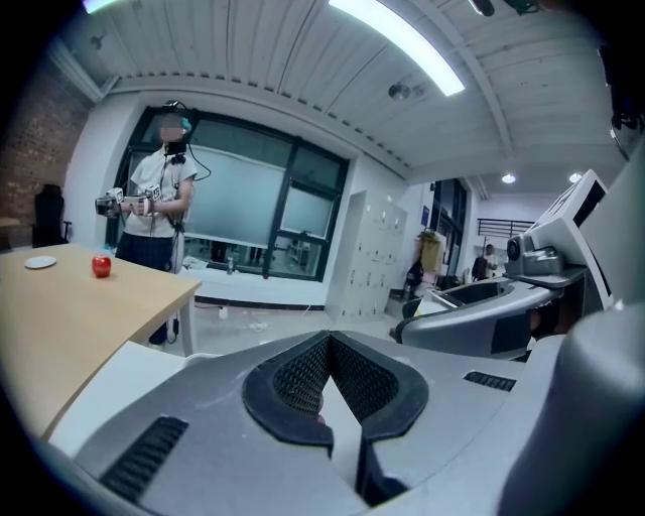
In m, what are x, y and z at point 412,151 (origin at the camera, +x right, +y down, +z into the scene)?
(1.404, -1.714, 2.018)

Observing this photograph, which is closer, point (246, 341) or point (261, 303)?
point (246, 341)

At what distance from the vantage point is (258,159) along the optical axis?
1857mm

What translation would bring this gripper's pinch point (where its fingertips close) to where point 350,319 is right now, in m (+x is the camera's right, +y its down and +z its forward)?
(0.313, 0.830, 1.886)

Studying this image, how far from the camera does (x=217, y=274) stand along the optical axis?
5.298 ft

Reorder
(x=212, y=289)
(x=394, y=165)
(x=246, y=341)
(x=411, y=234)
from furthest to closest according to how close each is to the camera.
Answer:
(x=411, y=234), (x=394, y=165), (x=212, y=289), (x=246, y=341)

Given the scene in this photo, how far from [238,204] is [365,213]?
1680 millimetres

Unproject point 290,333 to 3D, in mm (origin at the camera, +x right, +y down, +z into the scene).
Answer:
(-379, 811, 1478)

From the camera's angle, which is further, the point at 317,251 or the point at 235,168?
the point at 317,251

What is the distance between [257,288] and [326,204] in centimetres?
162.5

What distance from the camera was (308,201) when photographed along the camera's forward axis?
2.256 meters

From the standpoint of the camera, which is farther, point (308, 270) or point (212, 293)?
point (308, 270)

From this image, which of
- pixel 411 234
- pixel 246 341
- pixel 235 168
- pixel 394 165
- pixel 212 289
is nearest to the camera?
pixel 246 341

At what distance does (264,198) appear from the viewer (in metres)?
1.970

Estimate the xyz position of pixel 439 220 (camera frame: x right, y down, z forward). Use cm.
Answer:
(334.6, -106.4, 386.1)

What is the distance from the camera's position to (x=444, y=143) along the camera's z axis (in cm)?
156.4

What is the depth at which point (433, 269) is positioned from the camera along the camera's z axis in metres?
2.502

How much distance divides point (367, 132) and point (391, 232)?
1581mm

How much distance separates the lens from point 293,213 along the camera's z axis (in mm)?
2187

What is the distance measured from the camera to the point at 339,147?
2.055 metres

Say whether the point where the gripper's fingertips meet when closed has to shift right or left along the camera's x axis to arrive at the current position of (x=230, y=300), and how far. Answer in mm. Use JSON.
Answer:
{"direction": "left", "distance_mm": 1170}

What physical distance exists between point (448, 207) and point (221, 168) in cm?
594.8

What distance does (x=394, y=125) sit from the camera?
1605mm

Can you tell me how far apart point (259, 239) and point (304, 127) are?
169.2cm

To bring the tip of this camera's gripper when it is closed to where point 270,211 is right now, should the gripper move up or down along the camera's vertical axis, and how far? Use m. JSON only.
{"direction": "up", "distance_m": 0.689}

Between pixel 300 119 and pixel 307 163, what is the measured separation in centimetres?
66.6

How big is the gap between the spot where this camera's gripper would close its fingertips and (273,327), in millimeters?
1659
